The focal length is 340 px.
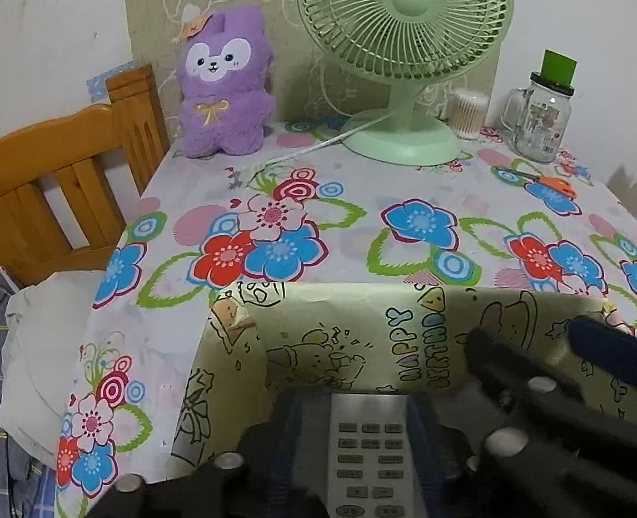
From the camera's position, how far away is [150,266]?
0.293 meters

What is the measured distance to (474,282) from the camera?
0.863 ft

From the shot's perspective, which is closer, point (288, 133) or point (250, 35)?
point (250, 35)

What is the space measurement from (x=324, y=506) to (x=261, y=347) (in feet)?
0.268

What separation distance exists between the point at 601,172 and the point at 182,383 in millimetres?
938

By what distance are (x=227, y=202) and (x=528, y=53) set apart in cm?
56.5

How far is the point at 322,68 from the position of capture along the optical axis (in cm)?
47.5

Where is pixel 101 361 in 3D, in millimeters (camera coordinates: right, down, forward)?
(-172, 72, 219)

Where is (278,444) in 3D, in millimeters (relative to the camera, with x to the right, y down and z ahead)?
(-11, 47, 78)

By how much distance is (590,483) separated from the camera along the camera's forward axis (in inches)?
1.31

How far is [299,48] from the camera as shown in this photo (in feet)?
1.471

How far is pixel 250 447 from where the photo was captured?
0.080 m

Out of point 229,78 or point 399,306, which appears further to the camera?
point 229,78

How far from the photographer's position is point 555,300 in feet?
0.422

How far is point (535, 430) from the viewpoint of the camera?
0.186 feet

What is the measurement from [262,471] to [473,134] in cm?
55.2

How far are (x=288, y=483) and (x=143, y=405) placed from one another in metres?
0.175

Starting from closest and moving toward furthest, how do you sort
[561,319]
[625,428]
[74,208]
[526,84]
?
[625,428] < [561,319] < [526,84] < [74,208]

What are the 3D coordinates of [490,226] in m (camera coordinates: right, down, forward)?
(0.175, -0.038, 0.320)

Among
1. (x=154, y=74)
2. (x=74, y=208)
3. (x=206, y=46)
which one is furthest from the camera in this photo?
(x=74, y=208)

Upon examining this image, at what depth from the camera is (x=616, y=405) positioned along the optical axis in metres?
0.102

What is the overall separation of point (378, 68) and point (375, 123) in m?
0.132

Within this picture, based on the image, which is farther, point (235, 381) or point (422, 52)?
point (422, 52)
